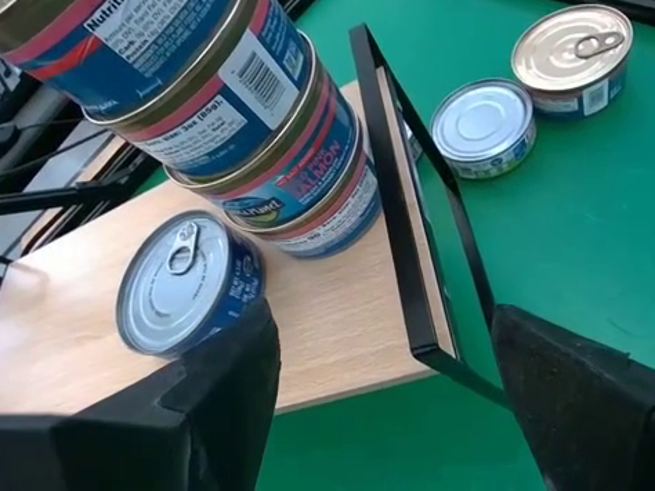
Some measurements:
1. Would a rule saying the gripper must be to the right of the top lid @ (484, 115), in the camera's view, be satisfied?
no
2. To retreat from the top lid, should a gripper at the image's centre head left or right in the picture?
left
